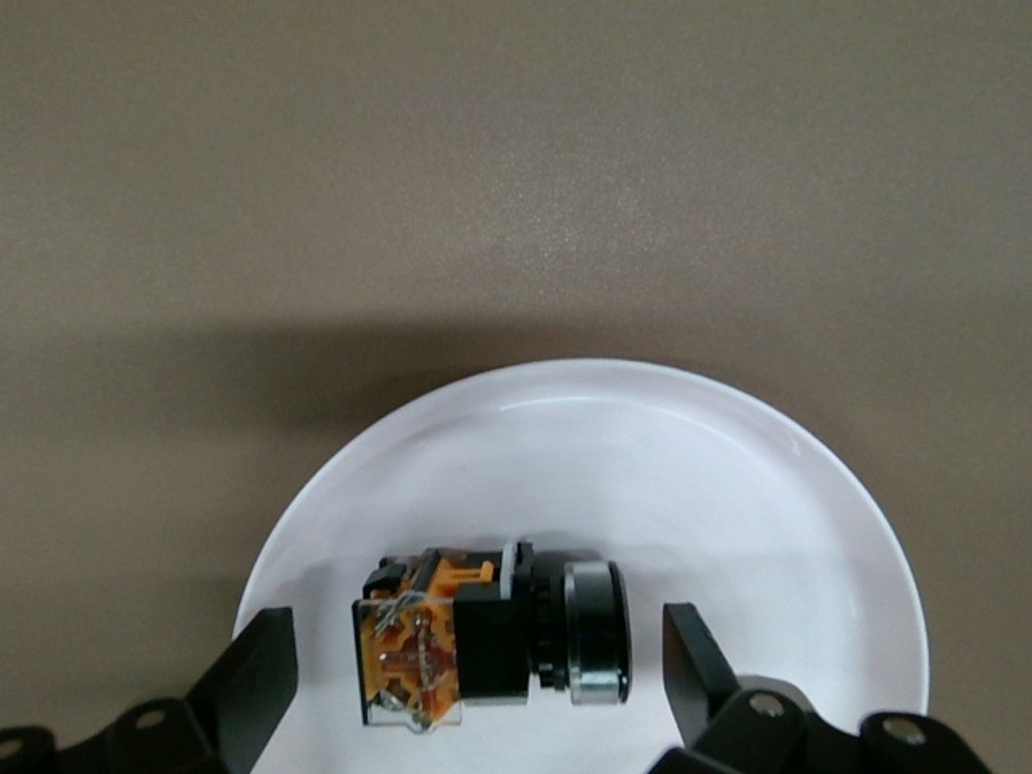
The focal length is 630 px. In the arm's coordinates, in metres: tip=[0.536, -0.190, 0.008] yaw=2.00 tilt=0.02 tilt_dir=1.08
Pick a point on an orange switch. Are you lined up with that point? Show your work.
Orange switch: at (484, 640)
Spot straight below the gripper: (478, 616)
Gap right in the picture ≈ 0.003 m
Gap up in the picture ≈ 0.001 m
Picture right, in the arm's axes = (cos(yaw), sin(yaw)) = (cos(2.00), sin(2.00)) = (-0.416, 0.909)
Picture up, in the arm's axes = (-sin(yaw), cos(yaw)) = (-0.909, -0.416)
Move = gap right * picture right + gap up * picture up = 0.003 * (-0.416, 0.909) + 0.001 * (-0.909, -0.416) = (-0.002, 0.002) m
Target = tip + move = (0.536, -0.190) + (-0.002, 0.002) = (0.534, -0.188) m
Distance to move = sqrt((-0.002)^2 + 0.002^2) = 0.003 m
Lined up (within 0.02 m)? 0.003 < 0.02, so yes
